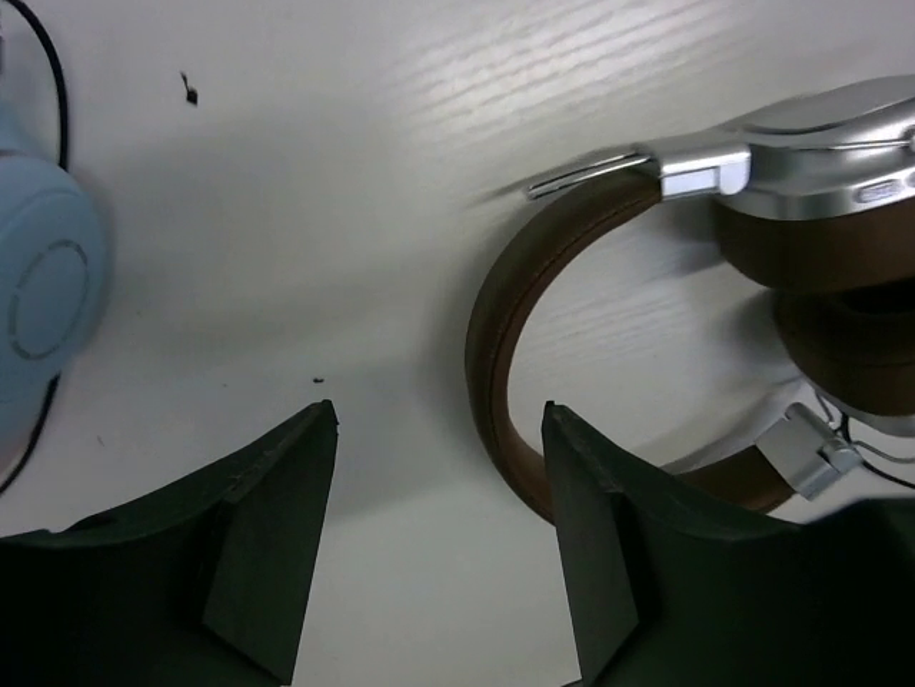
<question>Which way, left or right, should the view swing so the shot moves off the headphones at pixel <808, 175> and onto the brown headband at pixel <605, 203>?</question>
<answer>Left.</answer>
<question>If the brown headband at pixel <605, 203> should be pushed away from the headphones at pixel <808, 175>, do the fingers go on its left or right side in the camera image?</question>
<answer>Right.</answer>
